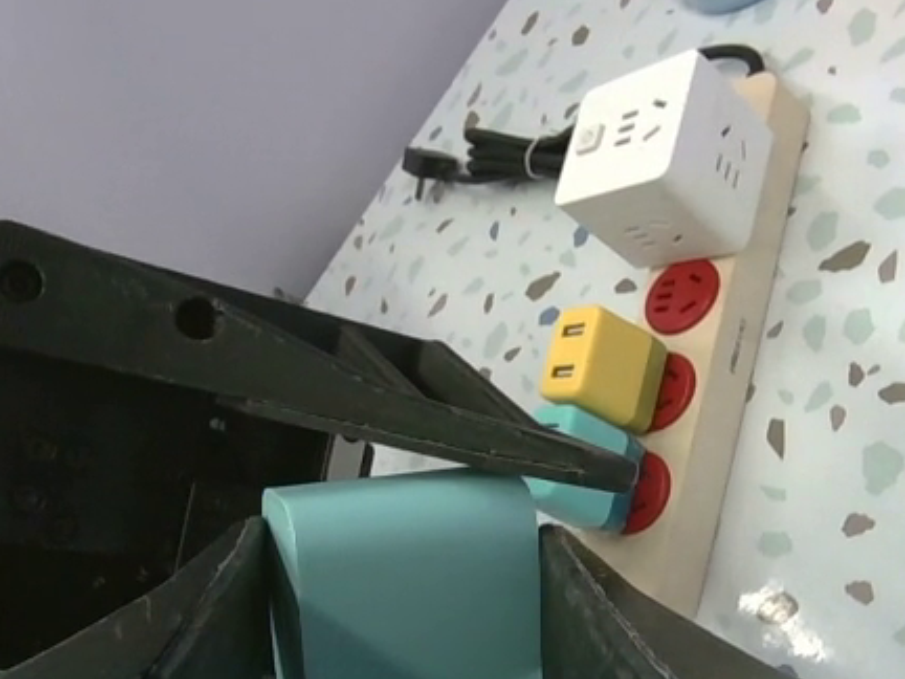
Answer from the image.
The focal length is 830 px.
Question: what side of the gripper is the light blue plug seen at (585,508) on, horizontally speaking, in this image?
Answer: Right

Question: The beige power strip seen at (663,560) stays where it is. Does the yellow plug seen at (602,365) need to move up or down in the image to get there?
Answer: Down

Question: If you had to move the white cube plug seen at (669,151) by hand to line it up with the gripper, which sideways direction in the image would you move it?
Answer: Left

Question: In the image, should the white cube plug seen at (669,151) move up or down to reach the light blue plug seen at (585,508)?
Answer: Down

